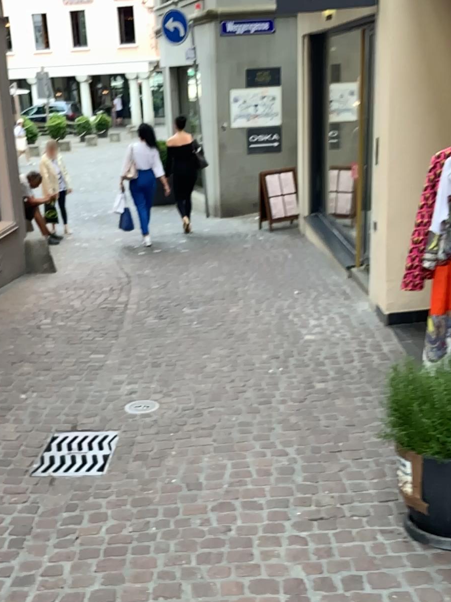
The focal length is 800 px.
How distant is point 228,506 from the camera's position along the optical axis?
3406 mm

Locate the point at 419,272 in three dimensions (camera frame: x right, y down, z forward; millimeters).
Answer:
(942, -133, 3966)

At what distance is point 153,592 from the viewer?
2774 mm

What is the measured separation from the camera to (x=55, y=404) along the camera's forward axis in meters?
4.77

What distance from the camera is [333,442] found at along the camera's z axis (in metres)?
4.04

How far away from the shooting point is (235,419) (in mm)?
4393

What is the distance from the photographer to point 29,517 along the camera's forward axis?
11.1 ft

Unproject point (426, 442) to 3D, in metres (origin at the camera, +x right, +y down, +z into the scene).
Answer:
(0.72, 0.51, 2.90)

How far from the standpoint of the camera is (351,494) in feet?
11.3

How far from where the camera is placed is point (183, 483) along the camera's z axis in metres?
3.65

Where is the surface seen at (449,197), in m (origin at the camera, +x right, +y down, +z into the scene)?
(1.01, -0.46, 3.71)

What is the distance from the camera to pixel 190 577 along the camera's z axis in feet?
9.38
